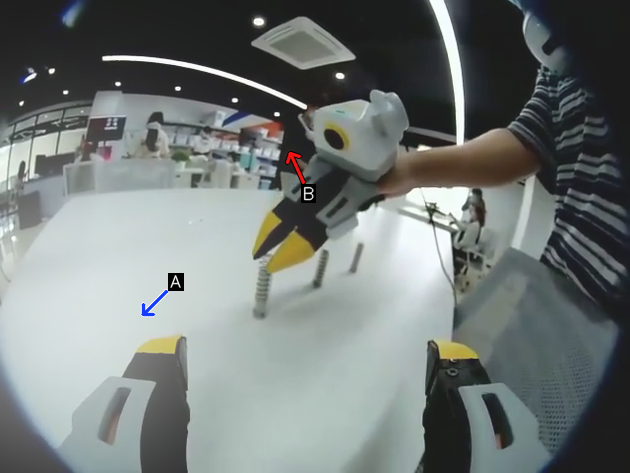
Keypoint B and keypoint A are 1473 mm apart.
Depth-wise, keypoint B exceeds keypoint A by 1269 mm.
